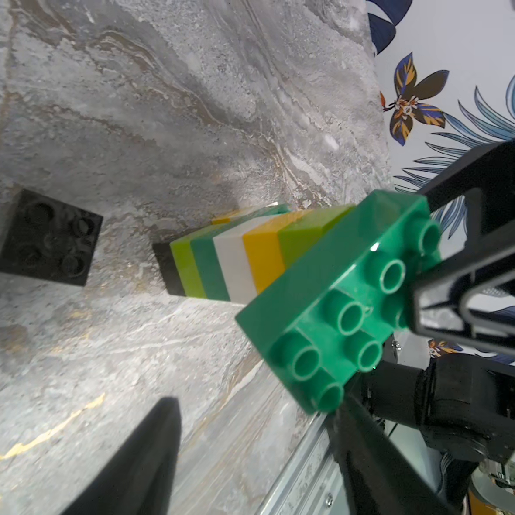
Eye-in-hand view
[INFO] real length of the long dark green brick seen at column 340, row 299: 0.06 metres
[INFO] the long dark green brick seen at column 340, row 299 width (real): 0.04 metres
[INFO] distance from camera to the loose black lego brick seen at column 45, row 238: 0.12 metres
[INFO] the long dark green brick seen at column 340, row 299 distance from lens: 0.08 metres
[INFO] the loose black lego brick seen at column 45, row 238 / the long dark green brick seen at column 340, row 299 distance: 0.12 metres
